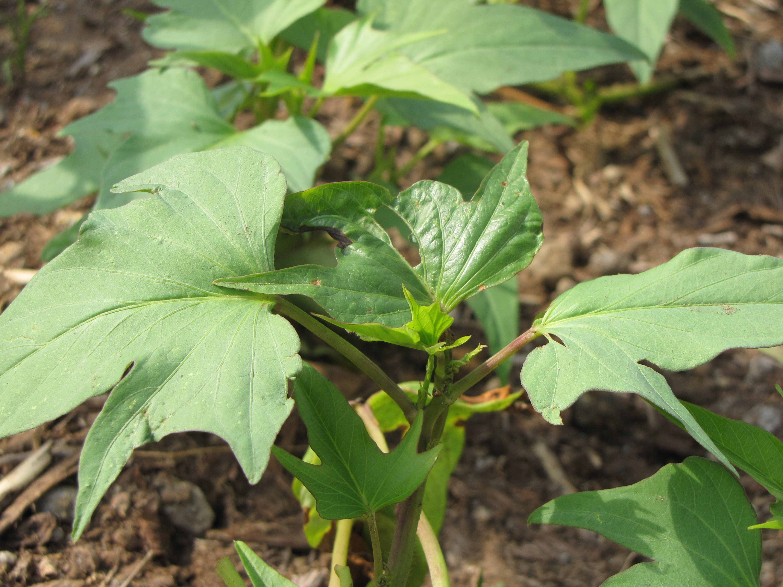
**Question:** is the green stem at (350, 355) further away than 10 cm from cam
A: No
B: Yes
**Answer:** B

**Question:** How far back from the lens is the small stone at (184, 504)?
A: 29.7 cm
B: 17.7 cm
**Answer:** A

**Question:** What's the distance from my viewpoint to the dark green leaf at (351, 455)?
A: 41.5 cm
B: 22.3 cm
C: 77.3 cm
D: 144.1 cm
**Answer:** B

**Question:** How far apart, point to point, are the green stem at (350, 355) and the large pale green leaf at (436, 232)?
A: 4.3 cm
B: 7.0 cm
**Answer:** A

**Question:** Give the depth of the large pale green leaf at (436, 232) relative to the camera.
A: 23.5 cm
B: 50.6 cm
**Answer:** A

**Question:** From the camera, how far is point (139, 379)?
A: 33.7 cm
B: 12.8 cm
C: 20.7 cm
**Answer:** C

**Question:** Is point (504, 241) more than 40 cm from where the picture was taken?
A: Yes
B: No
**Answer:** B

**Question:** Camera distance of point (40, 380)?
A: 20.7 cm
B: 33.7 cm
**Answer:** A

